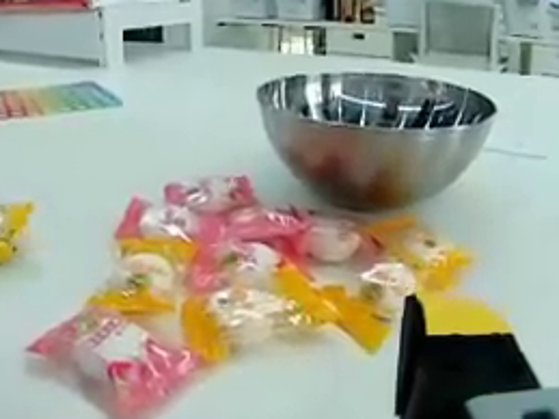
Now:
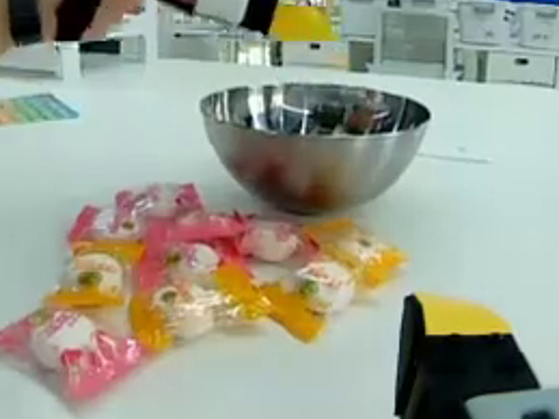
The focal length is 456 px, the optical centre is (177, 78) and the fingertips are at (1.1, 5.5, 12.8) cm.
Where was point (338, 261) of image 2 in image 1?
[404, 262]
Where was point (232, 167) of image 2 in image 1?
[289, 160]
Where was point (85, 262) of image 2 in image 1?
[133, 262]
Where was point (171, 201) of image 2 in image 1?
[224, 196]
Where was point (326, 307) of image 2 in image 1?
[394, 313]
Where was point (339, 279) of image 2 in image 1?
[407, 282]
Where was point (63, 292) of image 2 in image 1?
[110, 296]
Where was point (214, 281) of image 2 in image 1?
[274, 285]
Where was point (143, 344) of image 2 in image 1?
[198, 355]
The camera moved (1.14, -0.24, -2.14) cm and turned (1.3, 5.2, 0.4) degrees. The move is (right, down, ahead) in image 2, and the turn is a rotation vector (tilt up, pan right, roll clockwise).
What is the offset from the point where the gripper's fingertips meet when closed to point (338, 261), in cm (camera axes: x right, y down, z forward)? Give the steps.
Same point in image 1: (404, 262)
Lens distortion: too large to triangulate
Estimated depth ~ 25.9 cm
Right of the camera ~ 10.1 cm
Down from the camera ~ 11.6 cm
Offset = (right, down, depth) - fingertips = (10.1, 11.6, 25.9) - (1.1, 5.5, 12.8) = (9.0, 6.1, 13.1) cm
Is that point where the fingertips would close? no
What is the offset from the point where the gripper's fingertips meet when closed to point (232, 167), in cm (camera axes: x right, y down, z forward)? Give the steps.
Same point in image 1: (289, 160)
Lens distortion: too large to triangulate
Estimated depth ~ 35.0 cm
Right of the camera ~ 4.2 cm
Down from the camera ~ 7.0 cm
Offset = (right, down, depth) - fingertips = (4.2, 7.0, 35.0) - (1.1, 5.5, 12.8) = (3.1, 1.5, 22.2) cm
Is that point where the fingertips would close? no
